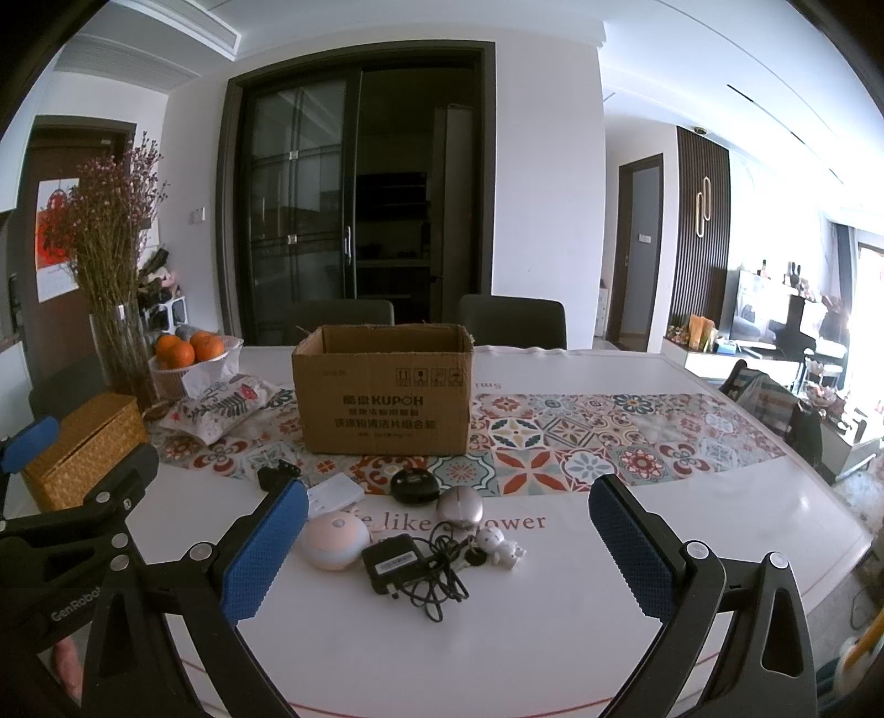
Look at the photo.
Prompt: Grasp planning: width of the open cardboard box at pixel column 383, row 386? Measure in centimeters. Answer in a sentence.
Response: Measured across, the open cardboard box at pixel column 383, row 386 comes to 22.8 cm.

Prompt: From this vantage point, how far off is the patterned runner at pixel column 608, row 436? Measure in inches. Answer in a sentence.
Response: Along the camera's viewing axis, the patterned runner at pixel column 608, row 436 is 20.4 in out.

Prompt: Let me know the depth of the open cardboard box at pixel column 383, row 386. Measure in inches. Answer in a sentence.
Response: The estimated depth of the open cardboard box at pixel column 383, row 386 from the camera is 16.3 in.

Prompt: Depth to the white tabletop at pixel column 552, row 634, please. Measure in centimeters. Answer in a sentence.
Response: From where the picture was taken, the white tabletop at pixel column 552, row 634 is about 22.2 cm away.

